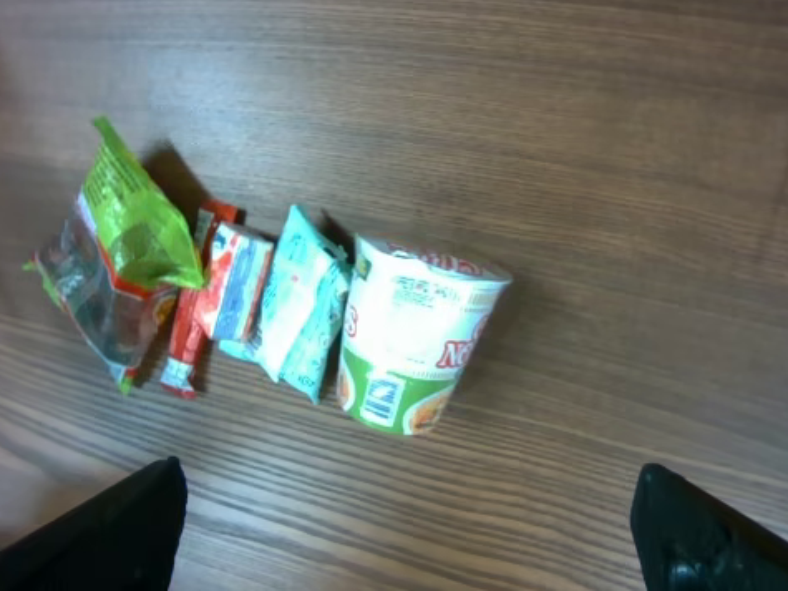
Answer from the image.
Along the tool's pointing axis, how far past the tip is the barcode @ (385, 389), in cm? 18.4
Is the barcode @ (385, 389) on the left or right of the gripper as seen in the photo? left
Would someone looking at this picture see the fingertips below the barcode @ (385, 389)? yes
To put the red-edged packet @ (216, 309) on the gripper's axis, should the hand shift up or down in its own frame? down
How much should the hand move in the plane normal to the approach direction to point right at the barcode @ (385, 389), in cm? left by 1.4 / down by 10.7
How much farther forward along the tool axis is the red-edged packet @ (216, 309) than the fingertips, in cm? 24.9
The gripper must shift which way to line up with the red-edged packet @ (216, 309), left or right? left
